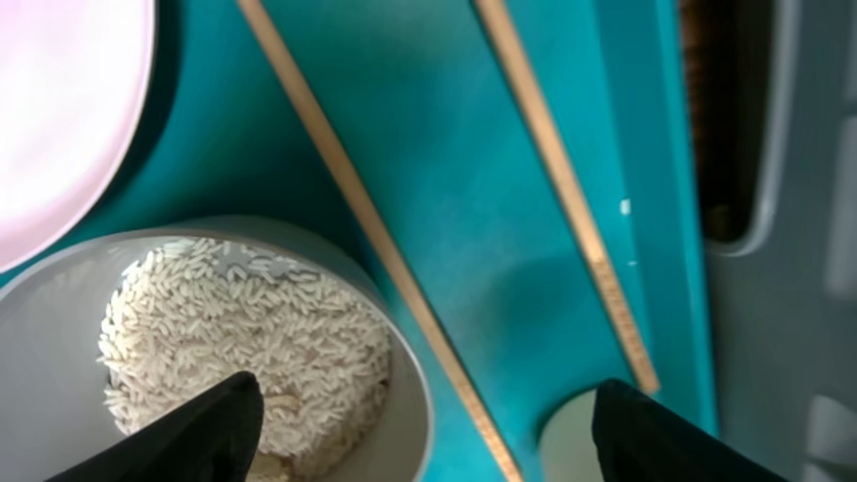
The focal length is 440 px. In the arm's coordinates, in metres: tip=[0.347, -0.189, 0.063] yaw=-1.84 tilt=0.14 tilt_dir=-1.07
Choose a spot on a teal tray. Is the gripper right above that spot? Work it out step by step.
Teal tray: pixel (394, 58)
Where the gripper would land: (410, 275)
Offset right in the picture: about -0.004 m
Offset up in the picture: about 0.071 m
Picture right, in the arm's axes = (cos(yaw), sin(yaw)) = (cos(-1.84), sin(-1.84)) = (-0.266, -0.964)
Picture up, in the arm's axes = (-sin(yaw), cos(yaw)) = (0.964, -0.266)
Move = offset right * picture right + offset up * picture up = -0.004 * (-0.266, -0.964) + 0.071 * (0.964, -0.266) = (0.070, -0.015) m
New position = tip + move = (0.347, -0.189) + (0.070, -0.015) = (0.417, -0.204) m
Distance to move = sqrt(0.070^2 + (-0.015)^2) = 0.072 m
Lined up (within 0.02 m)? 0.072 >= 0.02, so no
